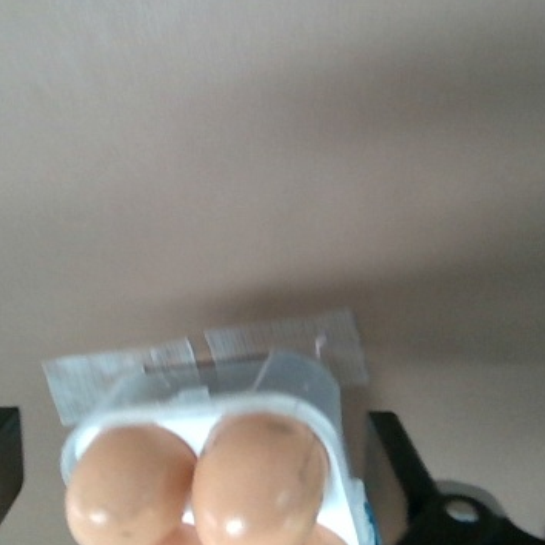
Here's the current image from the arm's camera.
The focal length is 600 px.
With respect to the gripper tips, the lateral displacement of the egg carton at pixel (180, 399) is 9 millimetres to the left.
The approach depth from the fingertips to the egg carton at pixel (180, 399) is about 42 millimetres.
